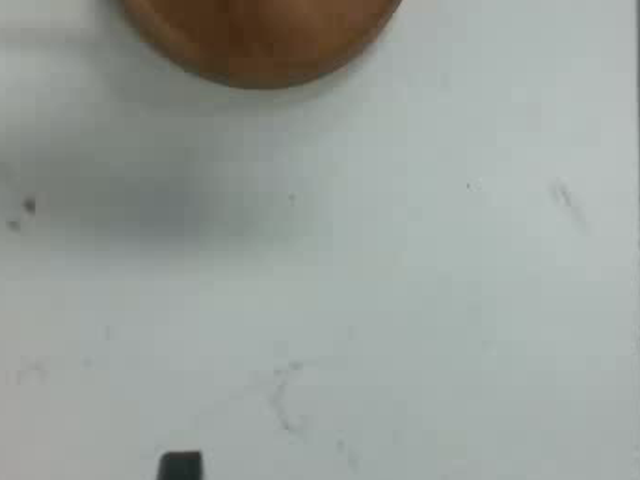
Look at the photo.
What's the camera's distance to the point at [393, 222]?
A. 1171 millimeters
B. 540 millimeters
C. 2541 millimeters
B
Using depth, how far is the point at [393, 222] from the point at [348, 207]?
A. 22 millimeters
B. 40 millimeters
A
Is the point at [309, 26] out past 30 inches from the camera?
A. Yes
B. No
B
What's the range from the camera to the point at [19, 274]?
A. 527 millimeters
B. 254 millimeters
A
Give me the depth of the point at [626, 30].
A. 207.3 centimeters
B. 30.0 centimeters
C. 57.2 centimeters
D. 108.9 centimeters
C
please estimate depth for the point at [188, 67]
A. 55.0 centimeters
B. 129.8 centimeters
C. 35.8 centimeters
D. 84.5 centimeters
A
